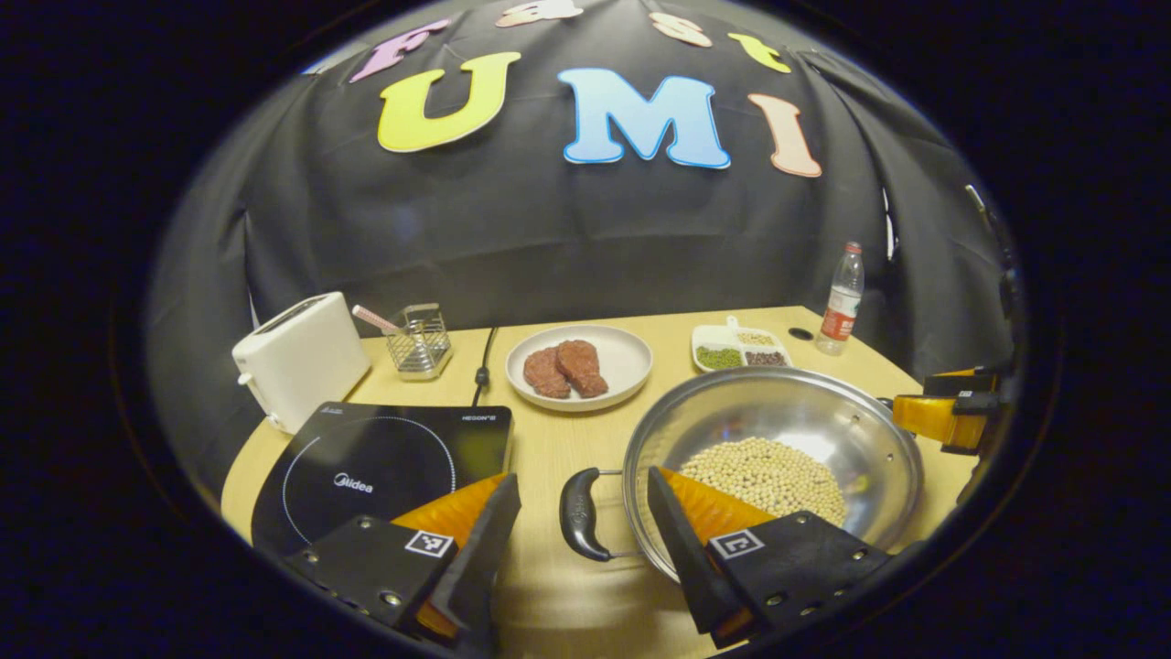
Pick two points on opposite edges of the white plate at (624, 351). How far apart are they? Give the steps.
Physical size ≈ 20.7 cm
Edge pixels: (506, 368), (649, 368)
Apparent size = 649 − 506 = 143 px
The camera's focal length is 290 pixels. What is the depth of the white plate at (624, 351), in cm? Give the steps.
Depth = focal length × physical size / apparent size = 290 × 20.7 / 143 = 42.0 cm
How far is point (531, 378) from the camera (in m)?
0.39
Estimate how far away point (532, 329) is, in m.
0.58
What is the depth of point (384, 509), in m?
0.15
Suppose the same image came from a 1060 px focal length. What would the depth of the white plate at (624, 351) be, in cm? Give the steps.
Depth = focal length × physical size / apparent size = 1060 × 20.7 / 143 = 153.4 cm
